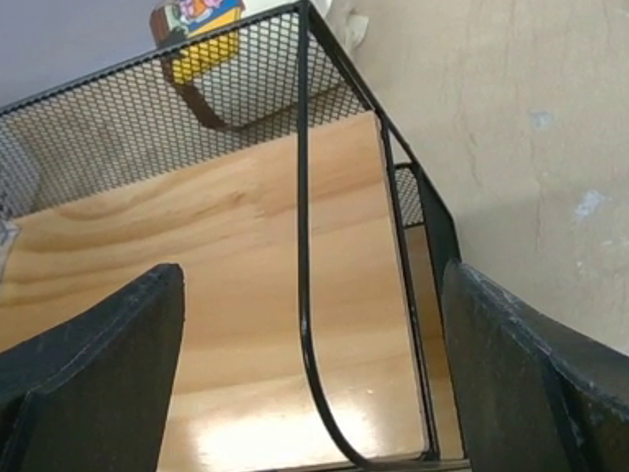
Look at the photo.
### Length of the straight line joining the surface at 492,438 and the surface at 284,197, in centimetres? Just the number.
20.6

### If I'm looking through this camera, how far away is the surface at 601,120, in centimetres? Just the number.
42.4

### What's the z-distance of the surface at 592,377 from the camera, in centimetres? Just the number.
8.2

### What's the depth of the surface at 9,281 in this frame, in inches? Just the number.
14.2

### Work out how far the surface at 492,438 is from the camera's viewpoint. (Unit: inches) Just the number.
4.3

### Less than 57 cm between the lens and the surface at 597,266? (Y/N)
Y

